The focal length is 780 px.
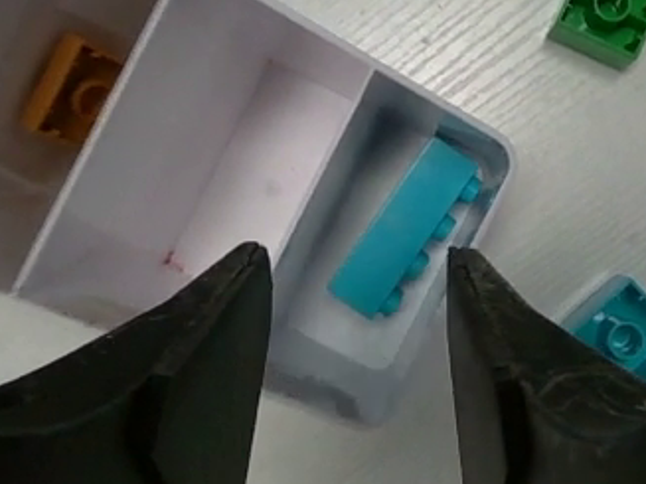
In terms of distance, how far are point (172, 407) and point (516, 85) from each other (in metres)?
0.235

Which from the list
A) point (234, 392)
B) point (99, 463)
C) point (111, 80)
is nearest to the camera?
point (99, 463)

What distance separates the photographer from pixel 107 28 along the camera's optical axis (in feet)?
0.804

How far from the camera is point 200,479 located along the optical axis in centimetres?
9.7

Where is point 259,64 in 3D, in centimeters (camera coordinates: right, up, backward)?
(-2.3, 6.5, -28.1)

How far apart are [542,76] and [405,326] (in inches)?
4.26

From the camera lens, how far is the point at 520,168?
289 millimetres

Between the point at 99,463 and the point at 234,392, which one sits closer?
the point at 99,463

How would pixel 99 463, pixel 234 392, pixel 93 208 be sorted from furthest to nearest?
pixel 93 208, pixel 234 392, pixel 99 463

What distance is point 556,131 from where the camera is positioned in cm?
28.7

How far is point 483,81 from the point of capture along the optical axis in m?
0.290

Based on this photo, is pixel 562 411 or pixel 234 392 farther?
pixel 234 392

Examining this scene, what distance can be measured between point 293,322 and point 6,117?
0.406 feet

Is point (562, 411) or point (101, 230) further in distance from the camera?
point (101, 230)

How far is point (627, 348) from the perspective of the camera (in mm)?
271

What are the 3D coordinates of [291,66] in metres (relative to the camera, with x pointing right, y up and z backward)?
(-0.011, 0.065, -0.286)

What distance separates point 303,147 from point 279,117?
0.048 ft

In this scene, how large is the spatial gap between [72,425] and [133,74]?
0.458 feet

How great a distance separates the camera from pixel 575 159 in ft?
0.939

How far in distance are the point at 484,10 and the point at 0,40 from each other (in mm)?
171

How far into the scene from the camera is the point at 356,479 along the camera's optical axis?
0.986 feet

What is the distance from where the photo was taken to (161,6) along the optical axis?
0.616ft

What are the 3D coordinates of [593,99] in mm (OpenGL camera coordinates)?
(103, 54, -285)
